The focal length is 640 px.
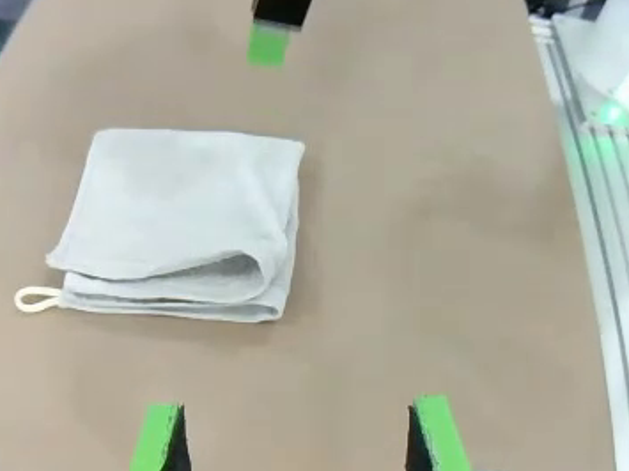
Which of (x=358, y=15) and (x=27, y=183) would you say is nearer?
(x=27, y=183)

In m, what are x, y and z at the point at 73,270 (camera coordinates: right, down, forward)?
(-0.190, 0.026, 0.484)

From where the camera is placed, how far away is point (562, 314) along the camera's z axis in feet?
1.628

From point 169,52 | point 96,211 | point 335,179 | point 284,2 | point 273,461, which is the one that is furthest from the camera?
point 169,52

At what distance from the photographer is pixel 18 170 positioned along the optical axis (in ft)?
1.783

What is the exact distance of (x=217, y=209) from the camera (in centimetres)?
52.6

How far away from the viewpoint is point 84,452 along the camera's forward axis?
0.408 meters

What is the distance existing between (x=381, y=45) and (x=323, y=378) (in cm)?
38.0

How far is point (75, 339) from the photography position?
0.456 meters

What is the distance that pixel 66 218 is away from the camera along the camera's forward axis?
20.39 inches

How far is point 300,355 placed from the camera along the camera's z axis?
462mm

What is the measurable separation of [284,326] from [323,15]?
0.383 m

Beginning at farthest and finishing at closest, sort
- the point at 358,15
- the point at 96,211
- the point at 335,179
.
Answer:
the point at 358,15
the point at 335,179
the point at 96,211

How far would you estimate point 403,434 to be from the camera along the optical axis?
1.404 feet

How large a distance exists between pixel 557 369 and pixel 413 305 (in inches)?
4.89

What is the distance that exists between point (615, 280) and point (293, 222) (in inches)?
15.92

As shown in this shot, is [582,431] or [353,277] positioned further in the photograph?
[353,277]

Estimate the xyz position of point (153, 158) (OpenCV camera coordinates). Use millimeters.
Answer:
(-142, -69, 554)

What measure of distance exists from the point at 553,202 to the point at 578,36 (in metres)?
0.481

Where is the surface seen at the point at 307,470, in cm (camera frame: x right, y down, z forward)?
(-0.4, 15.8, 41.4)

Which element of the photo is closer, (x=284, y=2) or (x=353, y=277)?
(x=284, y=2)

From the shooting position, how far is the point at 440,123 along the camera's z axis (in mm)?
607

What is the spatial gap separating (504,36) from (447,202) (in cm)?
26.9
